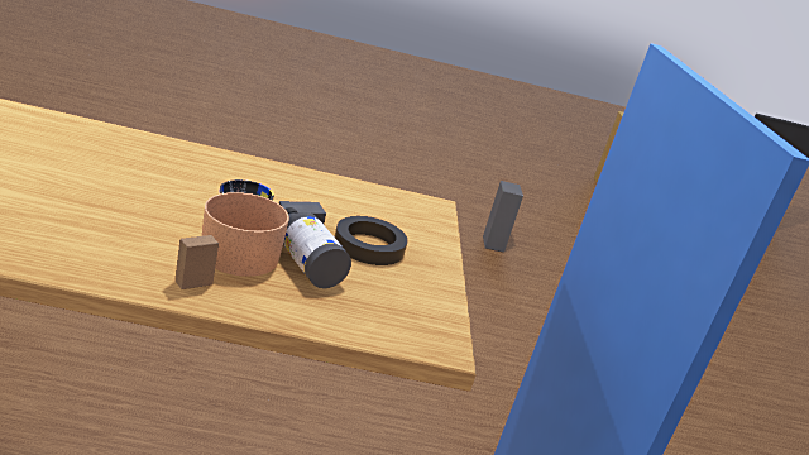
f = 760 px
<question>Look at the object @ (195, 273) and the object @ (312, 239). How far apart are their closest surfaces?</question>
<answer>11.8 cm</answer>
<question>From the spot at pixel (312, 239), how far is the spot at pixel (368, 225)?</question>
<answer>18.7 cm</answer>
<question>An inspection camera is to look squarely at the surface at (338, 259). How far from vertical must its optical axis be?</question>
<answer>90°</answer>
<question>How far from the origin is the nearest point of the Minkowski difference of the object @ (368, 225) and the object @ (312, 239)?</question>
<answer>3.5 cm</answer>
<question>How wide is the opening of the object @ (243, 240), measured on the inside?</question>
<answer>10.8 cm</answer>
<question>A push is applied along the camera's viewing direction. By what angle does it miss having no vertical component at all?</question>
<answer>25°</answer>
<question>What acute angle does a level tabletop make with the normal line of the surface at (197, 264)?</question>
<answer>0°</answer>
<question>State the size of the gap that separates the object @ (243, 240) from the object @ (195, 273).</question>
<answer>2.2 cm</answer>
